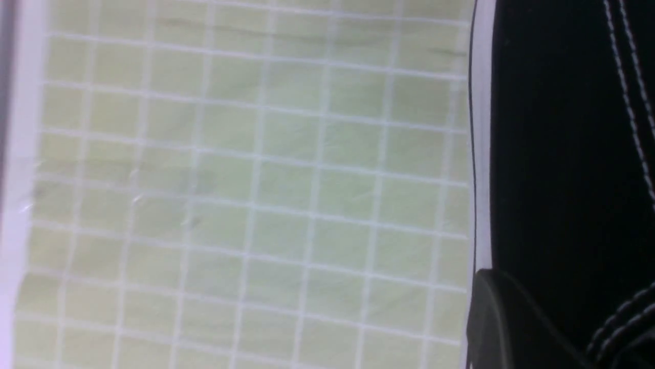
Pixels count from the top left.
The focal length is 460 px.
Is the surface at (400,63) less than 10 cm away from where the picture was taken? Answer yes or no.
No
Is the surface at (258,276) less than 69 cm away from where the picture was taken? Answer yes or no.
Yes
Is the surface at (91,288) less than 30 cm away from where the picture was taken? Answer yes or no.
No
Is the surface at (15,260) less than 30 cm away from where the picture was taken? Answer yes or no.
No
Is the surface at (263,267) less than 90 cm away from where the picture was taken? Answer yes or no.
Yes
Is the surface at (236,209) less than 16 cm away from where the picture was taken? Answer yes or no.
No
